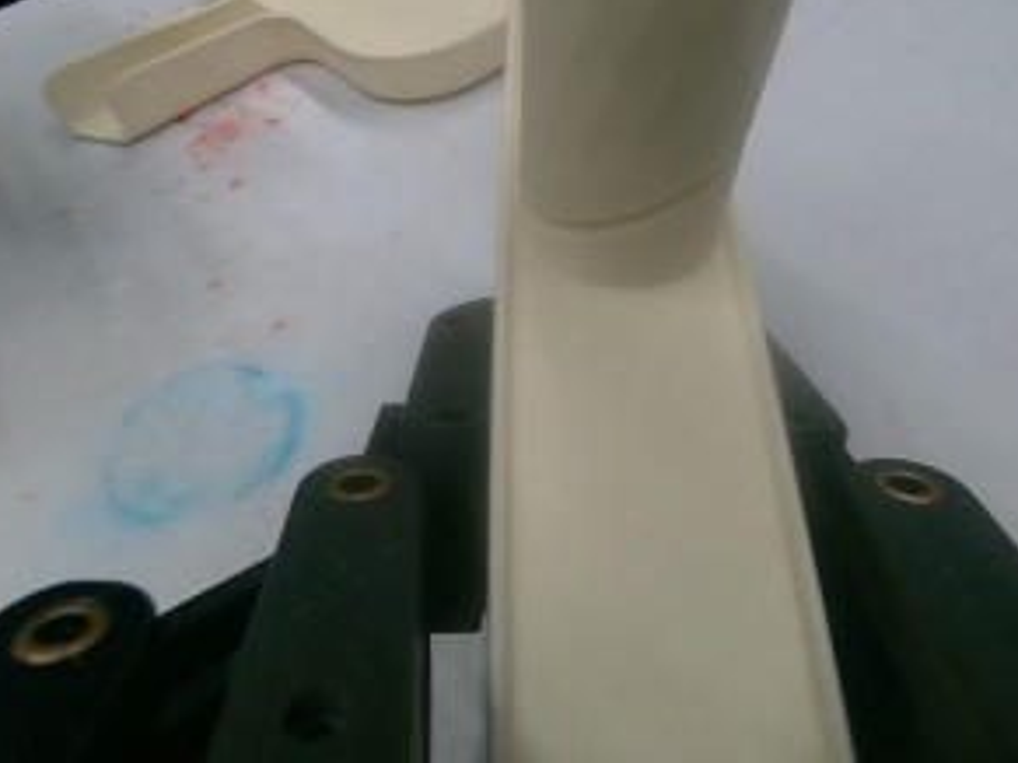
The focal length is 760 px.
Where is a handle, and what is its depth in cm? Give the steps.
Pixel: (127, 89)
Edges: (64, 117), (289, 21)
Apparent span = sqrt((289 - 64)^2 + (117 - 21)^2) = 245 px
True span: about 8.5 cm
Distance = focal length * true span / apparent span = 760 * 8.5 / 245 = 26.4 cm
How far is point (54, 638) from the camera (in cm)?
6.0
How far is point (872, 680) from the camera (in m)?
0.06
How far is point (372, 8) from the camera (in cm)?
29.8
